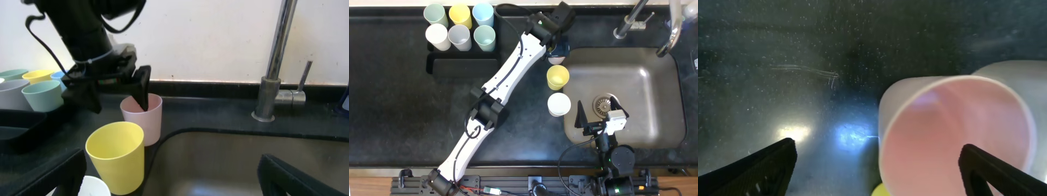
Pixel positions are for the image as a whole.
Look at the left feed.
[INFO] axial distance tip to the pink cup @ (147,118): 18.3 cm
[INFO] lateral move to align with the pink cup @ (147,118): Left by 4.8 cm
